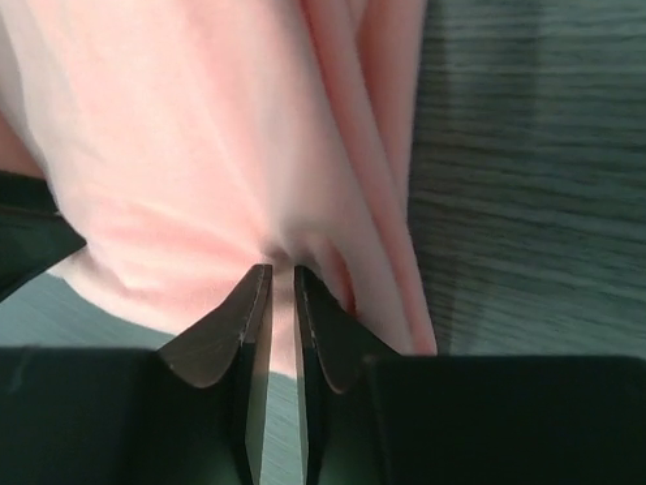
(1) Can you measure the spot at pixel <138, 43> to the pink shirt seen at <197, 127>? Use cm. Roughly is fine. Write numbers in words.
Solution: three centimetres
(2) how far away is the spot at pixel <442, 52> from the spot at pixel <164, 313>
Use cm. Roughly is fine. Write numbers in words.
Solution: fourteen centimetres
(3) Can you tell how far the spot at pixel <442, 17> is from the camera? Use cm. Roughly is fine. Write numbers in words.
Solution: eleven centimetres
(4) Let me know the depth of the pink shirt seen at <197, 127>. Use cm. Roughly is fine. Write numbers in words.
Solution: fifteen centimetres
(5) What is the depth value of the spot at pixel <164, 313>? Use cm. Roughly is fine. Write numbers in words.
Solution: nineteen centimetres
